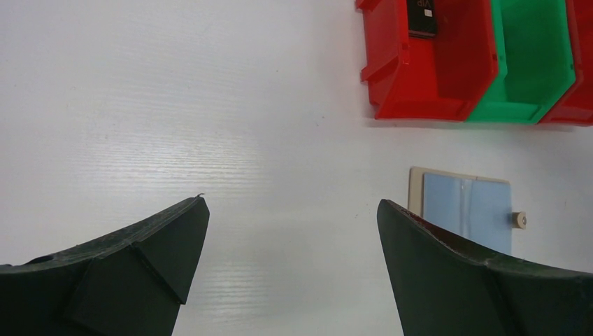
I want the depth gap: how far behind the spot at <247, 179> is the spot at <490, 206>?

0.089 m

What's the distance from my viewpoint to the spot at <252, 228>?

0.294 m

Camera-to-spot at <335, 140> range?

0.331 m

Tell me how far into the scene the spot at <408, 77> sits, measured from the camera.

0.369 m

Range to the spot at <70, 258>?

0.072 m

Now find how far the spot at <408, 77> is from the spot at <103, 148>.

0.335 m

